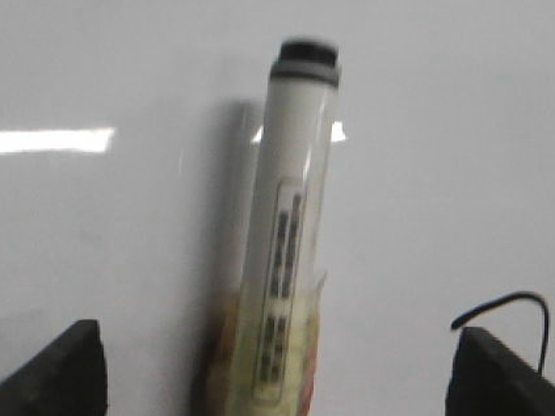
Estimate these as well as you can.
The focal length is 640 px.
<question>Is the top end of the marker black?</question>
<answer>Yes, it's black.</answer>
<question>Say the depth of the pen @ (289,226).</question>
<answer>126 mm</answer>
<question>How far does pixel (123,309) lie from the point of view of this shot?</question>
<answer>139 mm</answer>
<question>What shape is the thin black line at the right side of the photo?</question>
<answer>It is curved like a hook.</answer>
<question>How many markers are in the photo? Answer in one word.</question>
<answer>One</answer>
